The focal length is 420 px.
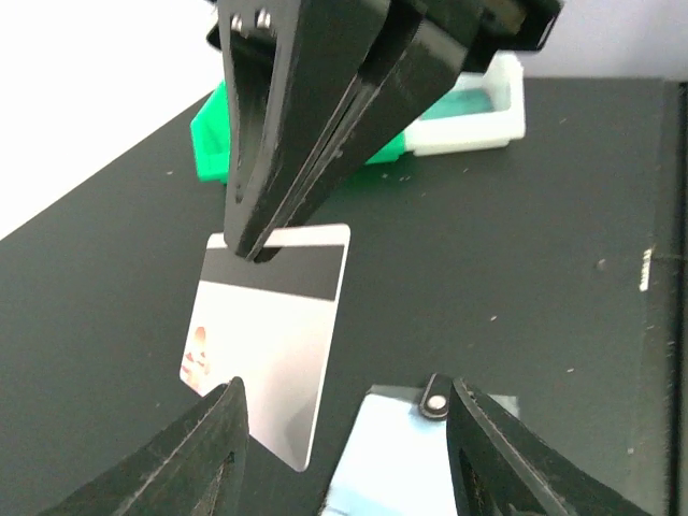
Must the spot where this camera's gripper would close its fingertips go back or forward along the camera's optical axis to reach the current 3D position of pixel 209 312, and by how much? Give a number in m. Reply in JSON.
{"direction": "forward", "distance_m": 0.048}

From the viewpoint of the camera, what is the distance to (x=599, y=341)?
10.96 inches

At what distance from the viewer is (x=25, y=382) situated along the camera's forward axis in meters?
0.358

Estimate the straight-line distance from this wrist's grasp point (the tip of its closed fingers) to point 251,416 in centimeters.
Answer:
3.0

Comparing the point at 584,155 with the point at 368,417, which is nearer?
the point at 368,417

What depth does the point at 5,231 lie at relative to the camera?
561 millimetres

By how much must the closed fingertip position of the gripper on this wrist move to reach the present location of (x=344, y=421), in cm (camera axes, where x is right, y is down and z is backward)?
(-0.1, 7.2, -18.0)

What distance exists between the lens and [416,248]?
14.75 inches

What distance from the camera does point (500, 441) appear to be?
0.066m

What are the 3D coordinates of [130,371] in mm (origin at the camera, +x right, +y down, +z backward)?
(-175, 90, -343)

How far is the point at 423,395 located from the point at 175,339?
0.215 m

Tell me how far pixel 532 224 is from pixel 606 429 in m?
0.182

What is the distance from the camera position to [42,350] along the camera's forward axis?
381mm

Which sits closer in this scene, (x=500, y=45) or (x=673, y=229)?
(x=500, y=45)

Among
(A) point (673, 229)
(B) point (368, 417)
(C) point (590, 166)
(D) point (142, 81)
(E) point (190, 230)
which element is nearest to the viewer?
(B) point (368, 417)

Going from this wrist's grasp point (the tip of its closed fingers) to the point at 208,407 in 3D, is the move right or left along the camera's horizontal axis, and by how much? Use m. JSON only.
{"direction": "left", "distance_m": 0.026}

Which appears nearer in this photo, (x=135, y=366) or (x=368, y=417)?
(x=368, y=417)

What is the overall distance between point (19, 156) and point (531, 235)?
0.637m

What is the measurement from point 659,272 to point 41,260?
0.615 m

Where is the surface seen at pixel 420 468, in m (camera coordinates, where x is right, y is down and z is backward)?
(0.042, 0.115, -0.234)

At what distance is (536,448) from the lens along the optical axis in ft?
0.209

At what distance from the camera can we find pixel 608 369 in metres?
0.264

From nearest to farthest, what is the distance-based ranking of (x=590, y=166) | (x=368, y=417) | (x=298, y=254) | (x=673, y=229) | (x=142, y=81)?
(x=298, y=254) < (x=368, y=417) < (x=673, y=229) < (x=590, y=166) < (x=142, y=81)

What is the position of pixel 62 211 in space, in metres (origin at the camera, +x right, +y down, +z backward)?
(-0.382, -0.068, -0.565)

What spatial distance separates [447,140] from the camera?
1.430 feet

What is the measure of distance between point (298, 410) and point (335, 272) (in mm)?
32

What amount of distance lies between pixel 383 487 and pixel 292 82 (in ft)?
0.712
